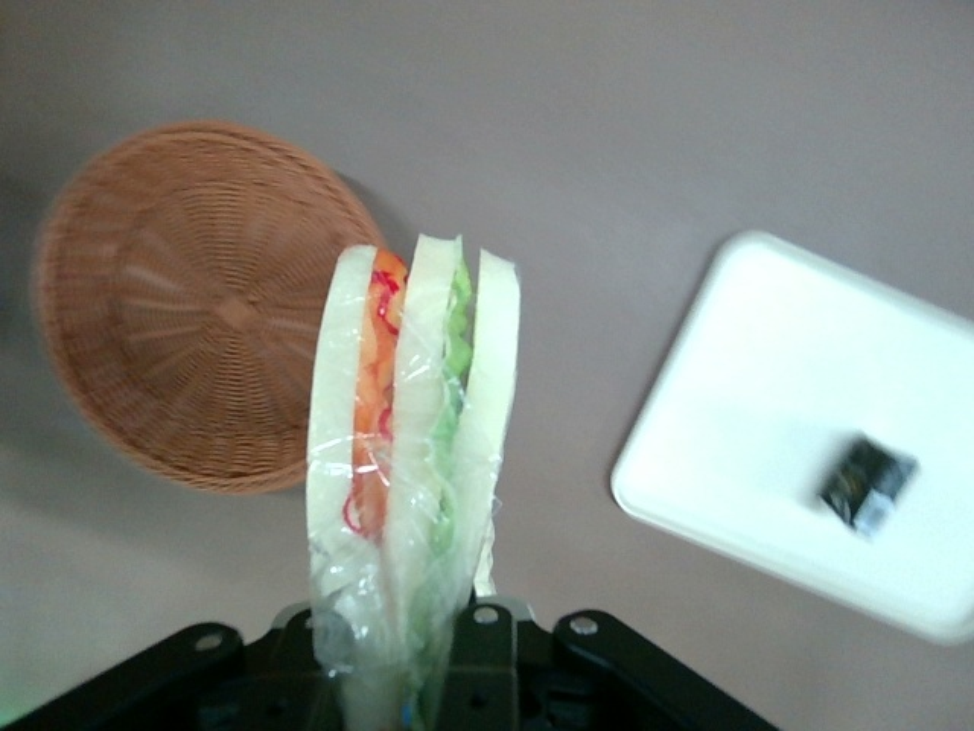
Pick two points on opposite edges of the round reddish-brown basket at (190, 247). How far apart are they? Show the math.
Actual size ≈ 28.5 cm
Edges: (137, 459), (249, 130)
Size in pixels = √((249 - 137)² + (459 - 130)²) = 348 px
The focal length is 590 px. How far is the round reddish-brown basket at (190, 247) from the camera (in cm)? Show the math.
Distance from the camera = focal length · actual size / size in pixels = 590 · 28.5 / 348 = 48.3 cm
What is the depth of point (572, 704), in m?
0.10
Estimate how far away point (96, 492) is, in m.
0.56
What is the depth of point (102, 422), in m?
0.49
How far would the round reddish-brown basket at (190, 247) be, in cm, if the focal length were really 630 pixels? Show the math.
Distance from the camera = focal length · actual size / size in pixels = 630 · 28.5 / 348 = 51.6 cm
